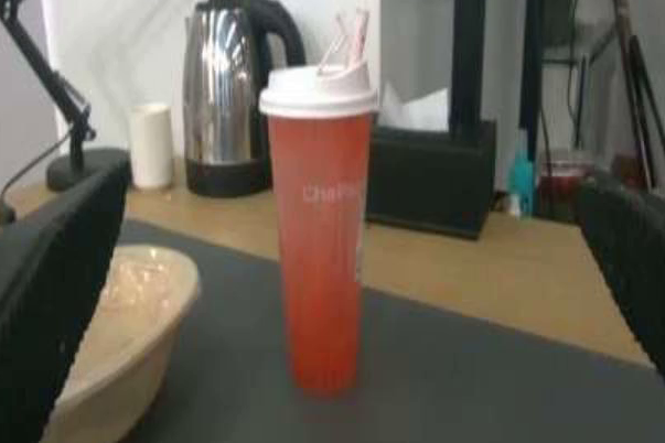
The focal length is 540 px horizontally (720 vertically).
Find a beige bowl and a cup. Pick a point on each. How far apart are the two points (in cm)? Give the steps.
Beige bowl: pixel (114, 381), depth ≈ 34.5 cm
Cup: pixel (147, 120), depth ≈ 84.2 cm
Difference across the image ≈ 21.1 cm
Depth difference = 84.2 - 34.5 = 49.7 cm
Distance = √(difference across the image² + depth difference²) = √(21.1² + 49.7²) = 54.0 cm
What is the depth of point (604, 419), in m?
0.39
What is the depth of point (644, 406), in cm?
40.2
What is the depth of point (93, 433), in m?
0.35
